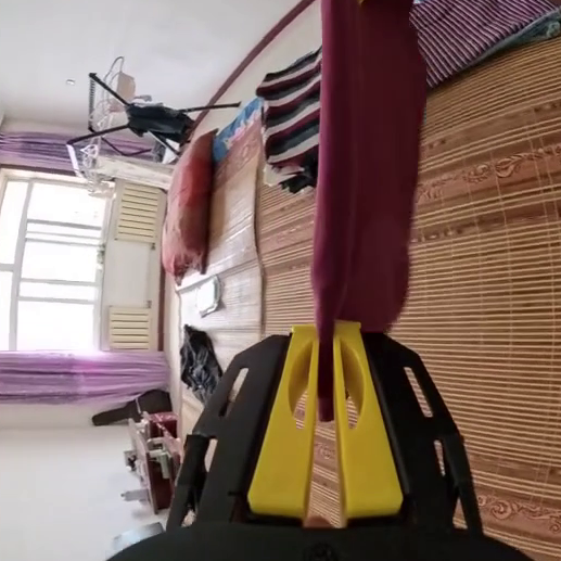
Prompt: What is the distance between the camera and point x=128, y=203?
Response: 4680 mm

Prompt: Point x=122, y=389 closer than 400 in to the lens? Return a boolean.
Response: true

